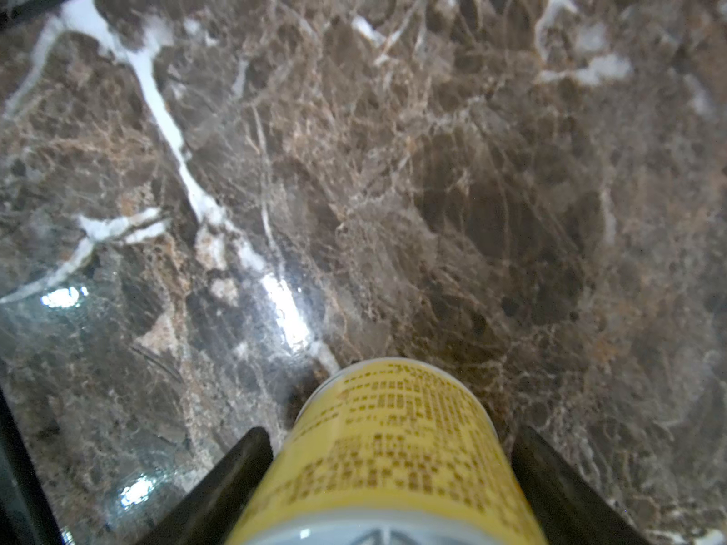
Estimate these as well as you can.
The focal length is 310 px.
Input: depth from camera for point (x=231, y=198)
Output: 0.107 metres
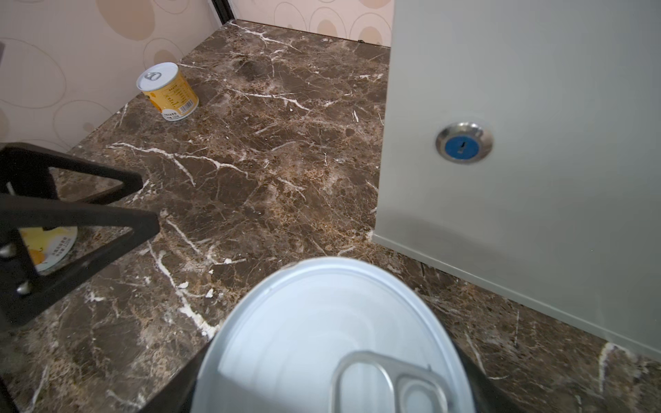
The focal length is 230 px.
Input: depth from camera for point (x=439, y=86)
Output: 0.104 metres
